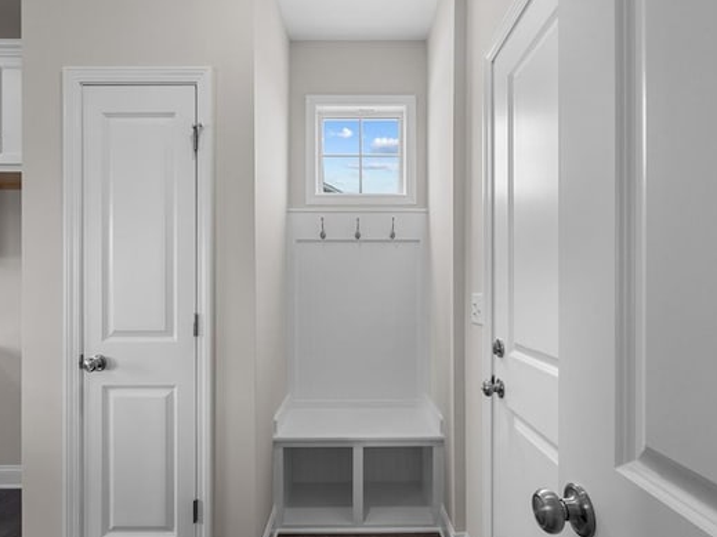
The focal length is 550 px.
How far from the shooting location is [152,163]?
224cm

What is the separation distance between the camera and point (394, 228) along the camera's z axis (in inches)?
132

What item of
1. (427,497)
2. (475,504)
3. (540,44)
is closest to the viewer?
(540,44)

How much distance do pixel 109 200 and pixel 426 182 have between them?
6.12ft

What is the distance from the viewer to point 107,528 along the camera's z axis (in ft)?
7.30

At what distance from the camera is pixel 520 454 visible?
1591 mm

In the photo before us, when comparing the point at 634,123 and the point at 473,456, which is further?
the point at 473,456

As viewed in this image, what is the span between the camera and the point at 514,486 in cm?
165

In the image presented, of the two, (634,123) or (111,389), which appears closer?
(634,123)

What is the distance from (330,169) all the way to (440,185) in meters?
0.91

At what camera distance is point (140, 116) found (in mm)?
2246

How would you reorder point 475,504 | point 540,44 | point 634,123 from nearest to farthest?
1. point 634,123
2. point 540,44
3. point 475,504

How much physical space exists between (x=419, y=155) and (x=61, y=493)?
2.56m

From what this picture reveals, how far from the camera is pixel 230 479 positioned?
2239 mm

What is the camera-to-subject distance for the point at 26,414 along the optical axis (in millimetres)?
2246

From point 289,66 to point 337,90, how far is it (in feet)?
1.07

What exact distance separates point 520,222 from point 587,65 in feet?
3.30

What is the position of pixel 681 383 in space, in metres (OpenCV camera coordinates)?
(0.29, 0.10, 0.48)

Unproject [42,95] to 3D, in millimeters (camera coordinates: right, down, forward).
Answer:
(-1298, -708, 2250)

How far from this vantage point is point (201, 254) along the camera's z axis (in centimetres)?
222

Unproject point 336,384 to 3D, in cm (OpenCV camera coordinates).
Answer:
(-14, 72, 336)

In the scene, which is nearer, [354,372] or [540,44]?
[540,44]

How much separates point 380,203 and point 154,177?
153 centimetres
